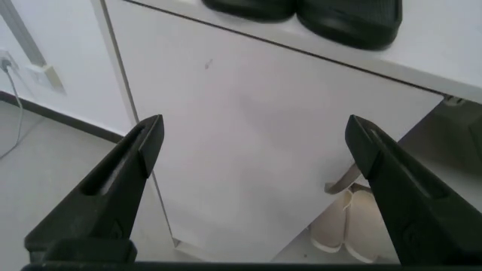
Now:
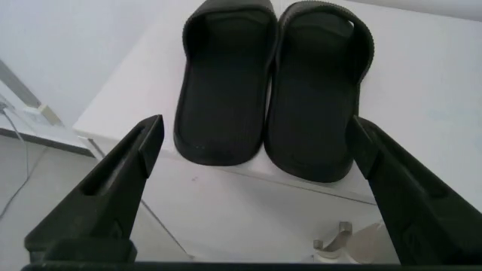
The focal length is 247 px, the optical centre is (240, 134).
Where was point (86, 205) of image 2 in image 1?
on the gripper
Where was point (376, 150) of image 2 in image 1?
on the gripper
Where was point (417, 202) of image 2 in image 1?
on the gripper
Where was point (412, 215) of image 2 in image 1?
on the gripper
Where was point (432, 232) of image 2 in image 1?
on the gripper
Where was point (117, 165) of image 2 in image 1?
on the gripper
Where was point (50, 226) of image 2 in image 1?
on the gripper
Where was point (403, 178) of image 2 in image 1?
on the gripper
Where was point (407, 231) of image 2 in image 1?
on the gripper
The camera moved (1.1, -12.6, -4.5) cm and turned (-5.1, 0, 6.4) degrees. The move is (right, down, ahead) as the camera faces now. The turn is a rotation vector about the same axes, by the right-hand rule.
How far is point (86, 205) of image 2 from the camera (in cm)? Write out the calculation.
In image 1: it moves with the camera, so can't triangulate
Depth: about 6.9 cm
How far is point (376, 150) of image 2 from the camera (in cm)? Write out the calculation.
In image 1: it moves with the camera, so can't triangulate
Depth: about 9.8 cm
